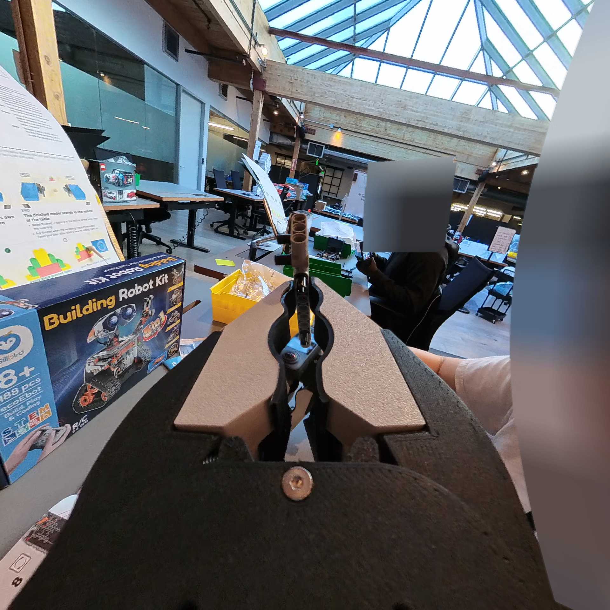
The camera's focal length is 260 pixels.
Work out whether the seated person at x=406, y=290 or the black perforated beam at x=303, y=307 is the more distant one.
seated person
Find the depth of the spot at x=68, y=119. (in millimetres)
3539
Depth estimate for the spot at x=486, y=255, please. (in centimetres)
400
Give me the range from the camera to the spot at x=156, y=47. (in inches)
176
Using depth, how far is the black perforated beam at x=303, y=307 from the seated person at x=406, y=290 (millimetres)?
1160
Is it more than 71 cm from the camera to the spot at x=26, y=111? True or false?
false
